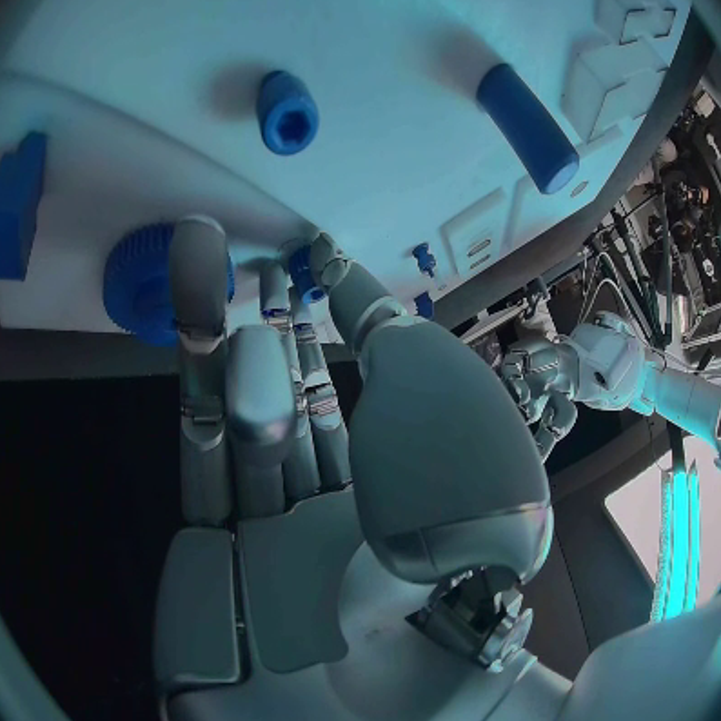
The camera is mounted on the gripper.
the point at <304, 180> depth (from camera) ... 7.5 cm
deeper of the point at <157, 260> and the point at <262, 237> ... the point at <262, 237>
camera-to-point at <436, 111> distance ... 6.4 cm
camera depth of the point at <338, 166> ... 7.5 cm
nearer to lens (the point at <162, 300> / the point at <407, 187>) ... the point at <162, 300>
